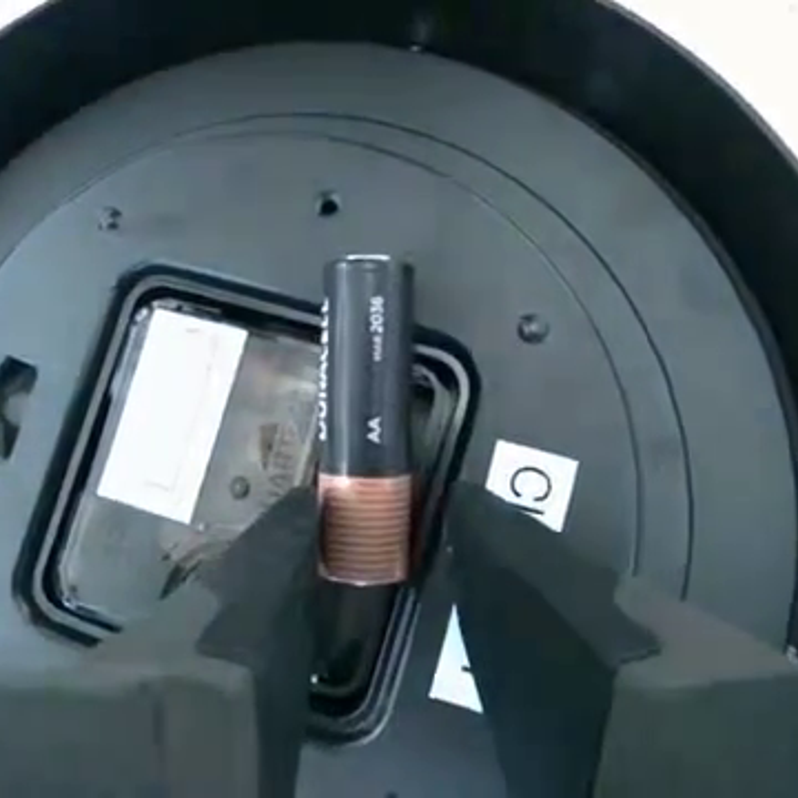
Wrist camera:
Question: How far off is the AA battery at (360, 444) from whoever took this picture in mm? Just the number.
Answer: 101

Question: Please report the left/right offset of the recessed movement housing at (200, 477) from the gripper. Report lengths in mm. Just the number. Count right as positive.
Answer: -32

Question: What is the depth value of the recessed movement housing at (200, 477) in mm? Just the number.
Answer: 121

